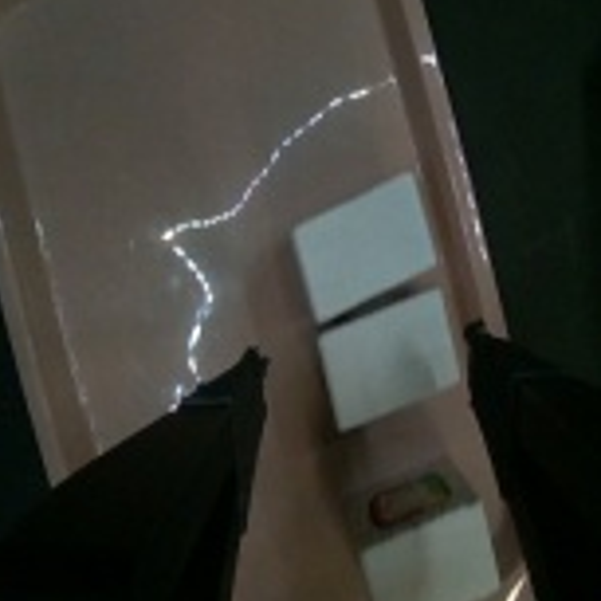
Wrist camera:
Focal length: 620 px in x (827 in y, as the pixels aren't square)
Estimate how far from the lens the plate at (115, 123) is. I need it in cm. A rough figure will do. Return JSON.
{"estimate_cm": 20}

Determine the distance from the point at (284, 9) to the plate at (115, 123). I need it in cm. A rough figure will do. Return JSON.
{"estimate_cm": 6}

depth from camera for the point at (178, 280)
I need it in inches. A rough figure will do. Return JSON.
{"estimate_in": 8}

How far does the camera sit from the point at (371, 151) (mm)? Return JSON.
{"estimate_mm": 193}

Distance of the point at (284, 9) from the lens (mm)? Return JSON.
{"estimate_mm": 193}

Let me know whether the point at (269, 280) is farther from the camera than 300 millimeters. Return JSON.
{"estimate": false}

